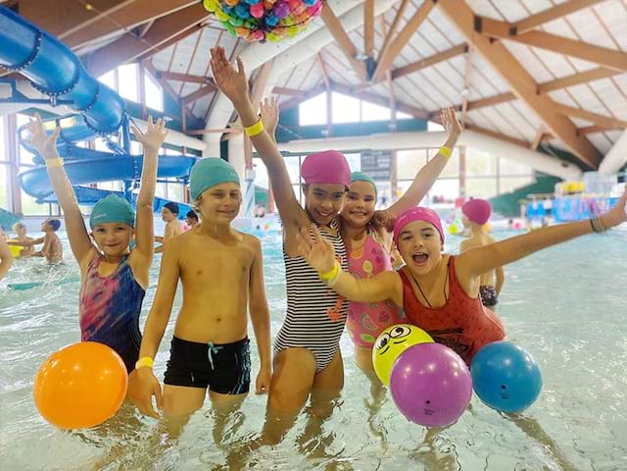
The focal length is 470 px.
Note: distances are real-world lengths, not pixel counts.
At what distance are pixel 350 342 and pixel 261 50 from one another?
8899 mm

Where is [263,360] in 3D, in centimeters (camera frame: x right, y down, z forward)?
(-23, 56, 212)

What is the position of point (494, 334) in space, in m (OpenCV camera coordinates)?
(0.82, 0.45, 2.15)

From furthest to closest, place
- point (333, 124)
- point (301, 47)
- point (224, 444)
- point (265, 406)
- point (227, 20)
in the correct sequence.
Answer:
point (333, 124) → point (301, 47) → point (227, 20) → point (265, 406) → point (224, 444)

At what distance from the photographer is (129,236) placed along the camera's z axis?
2277 millimetres

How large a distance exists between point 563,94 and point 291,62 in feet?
26.0

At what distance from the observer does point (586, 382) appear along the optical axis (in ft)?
9.24

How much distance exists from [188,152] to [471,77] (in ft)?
33.2

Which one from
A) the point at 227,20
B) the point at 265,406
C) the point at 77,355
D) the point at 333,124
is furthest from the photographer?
the point at 333,124

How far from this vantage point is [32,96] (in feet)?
30.3

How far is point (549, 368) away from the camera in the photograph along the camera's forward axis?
3.08 metres

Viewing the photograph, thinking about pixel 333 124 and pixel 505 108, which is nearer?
pixel 505 108

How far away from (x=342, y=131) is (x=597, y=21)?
12.5 metres

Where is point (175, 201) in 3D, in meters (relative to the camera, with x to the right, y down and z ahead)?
(-2.81, -0.69, 9.62)

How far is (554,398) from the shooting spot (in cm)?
258

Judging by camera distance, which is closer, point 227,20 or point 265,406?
point 265,406

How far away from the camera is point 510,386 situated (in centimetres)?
193

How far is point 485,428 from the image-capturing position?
2221 mm

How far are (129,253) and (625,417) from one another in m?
2.55

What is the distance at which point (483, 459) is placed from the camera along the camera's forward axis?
196cm

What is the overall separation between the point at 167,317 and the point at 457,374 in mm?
1152

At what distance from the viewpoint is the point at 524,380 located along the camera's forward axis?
193cm

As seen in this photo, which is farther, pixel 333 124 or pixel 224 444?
pixel 333 124
